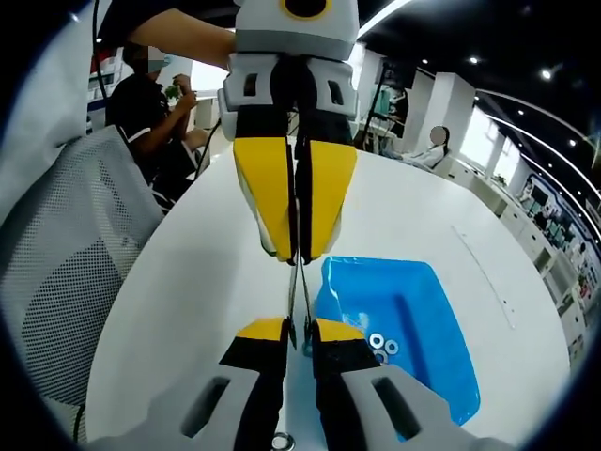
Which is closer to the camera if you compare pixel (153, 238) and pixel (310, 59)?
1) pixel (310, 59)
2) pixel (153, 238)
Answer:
1
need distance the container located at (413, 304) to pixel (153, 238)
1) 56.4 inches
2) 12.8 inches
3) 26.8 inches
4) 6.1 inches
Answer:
2
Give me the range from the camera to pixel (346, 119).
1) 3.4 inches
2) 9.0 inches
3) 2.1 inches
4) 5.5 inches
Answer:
1
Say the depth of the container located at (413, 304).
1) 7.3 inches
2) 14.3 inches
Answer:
1
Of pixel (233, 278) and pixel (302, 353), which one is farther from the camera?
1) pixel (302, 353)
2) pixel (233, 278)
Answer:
2
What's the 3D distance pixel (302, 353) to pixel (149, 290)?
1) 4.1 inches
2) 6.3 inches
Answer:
2
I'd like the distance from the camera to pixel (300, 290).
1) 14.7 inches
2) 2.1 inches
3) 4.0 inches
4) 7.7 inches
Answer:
4
